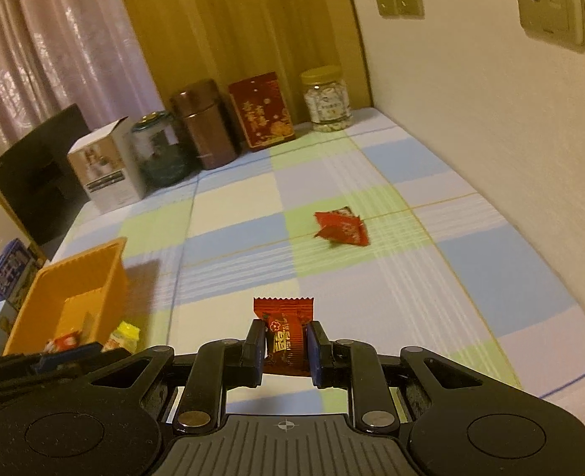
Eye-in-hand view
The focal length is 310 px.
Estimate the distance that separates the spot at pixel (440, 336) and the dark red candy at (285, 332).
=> Roughly 20.4 centimetres.
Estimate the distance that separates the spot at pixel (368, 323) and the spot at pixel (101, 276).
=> Roughly 42.4 centimetres.
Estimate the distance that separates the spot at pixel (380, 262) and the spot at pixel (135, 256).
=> Roughly 41.4 centimetres.
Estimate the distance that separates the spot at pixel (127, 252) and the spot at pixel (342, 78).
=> Roughly 57.9 centimetres.
